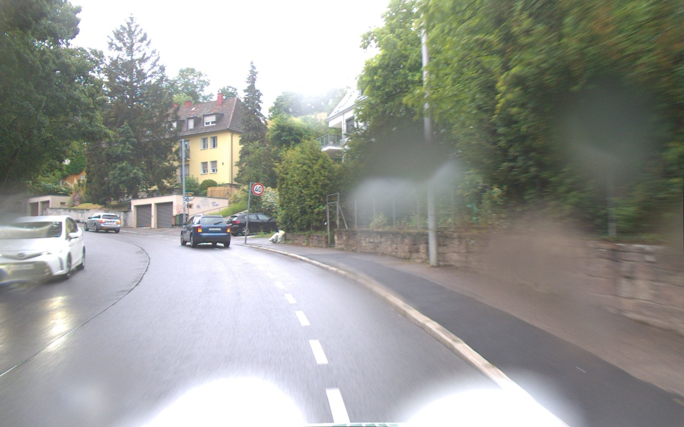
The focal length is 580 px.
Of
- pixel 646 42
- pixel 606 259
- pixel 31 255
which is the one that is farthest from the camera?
pixel 31 255

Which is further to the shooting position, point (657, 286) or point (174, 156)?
point (174, 156)

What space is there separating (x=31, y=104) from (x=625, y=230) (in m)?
16.3

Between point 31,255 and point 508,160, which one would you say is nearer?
point 508,160

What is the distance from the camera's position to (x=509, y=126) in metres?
9.62

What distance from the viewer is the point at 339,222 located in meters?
23.3

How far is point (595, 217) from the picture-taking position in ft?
28.0

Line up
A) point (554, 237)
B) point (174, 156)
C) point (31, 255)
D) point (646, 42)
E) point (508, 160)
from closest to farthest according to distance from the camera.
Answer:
1. point (646, 42)
2. point (554, 237)
3. point (508, 160)
4. point (31, 255)
5. point (174, 156)

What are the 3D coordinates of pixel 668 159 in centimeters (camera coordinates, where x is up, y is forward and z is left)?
(56, 670, -374)

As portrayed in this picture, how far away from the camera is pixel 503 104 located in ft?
30.0

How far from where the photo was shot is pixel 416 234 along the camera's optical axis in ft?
52.0

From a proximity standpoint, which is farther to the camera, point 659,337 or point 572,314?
point 572,314

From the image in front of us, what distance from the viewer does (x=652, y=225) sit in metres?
7.14

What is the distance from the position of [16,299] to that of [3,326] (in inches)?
129

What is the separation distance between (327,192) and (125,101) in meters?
45.5

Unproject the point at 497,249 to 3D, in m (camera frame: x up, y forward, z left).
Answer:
(-0.74, 11.31, -2.94)

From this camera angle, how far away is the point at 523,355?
5834 millimetres

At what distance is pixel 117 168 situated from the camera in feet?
197

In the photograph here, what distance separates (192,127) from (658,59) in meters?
69.7

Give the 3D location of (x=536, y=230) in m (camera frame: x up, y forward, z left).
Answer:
(-0.33, 10.02, -3.29)

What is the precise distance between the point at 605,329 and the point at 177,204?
4976 cm

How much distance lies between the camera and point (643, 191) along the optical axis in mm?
7142

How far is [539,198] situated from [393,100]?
16.0m
